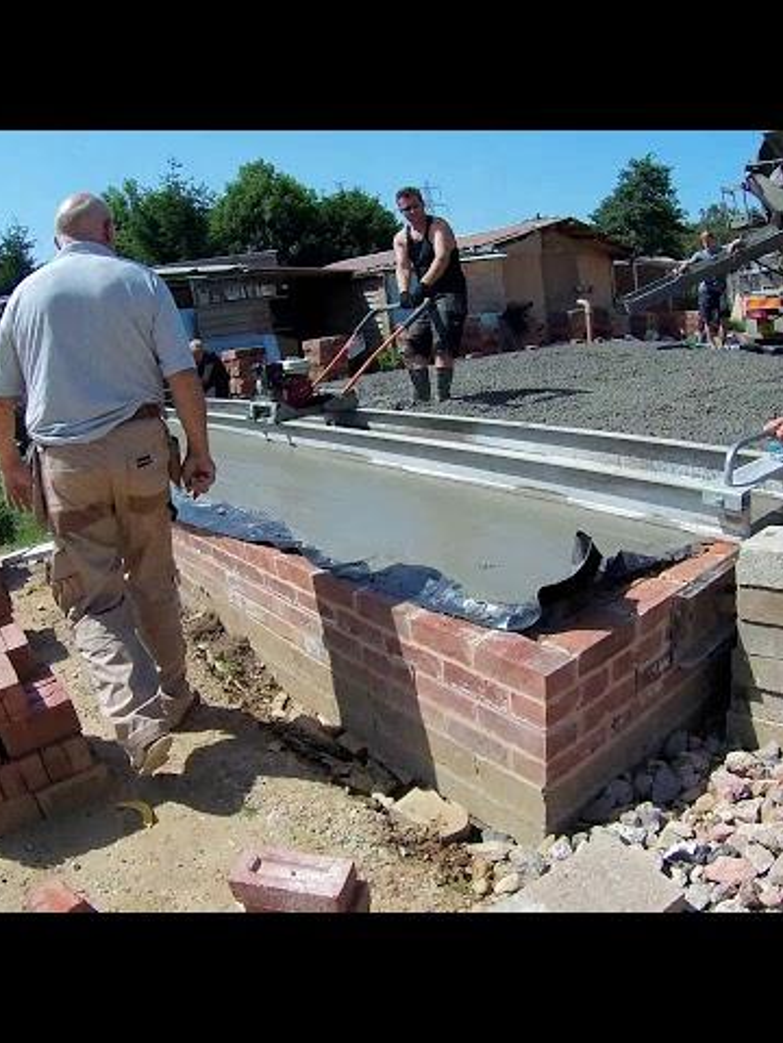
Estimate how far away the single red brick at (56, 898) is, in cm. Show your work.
Edge pixels: (25, 906), (94, 906)
Physical span ~ 17.2 cm
Apparent span = 94 - 25 = 69 px
Focal length ~ 790 px
Depth = focal length * physical span / apparent span = 790 * 17.2 / 69 = 196.9 cm
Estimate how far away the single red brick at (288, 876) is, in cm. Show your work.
Edge pixels: (229, 879), (363, 882)
Physical span ~ 34.5 cm
Apparent span = sqrt((363 - 229)**2 + (882 - 879)**2) = 134 px
Depth = focal length * physical span / apparent span = 790 * 34.5 / 134 = 203.4 cm
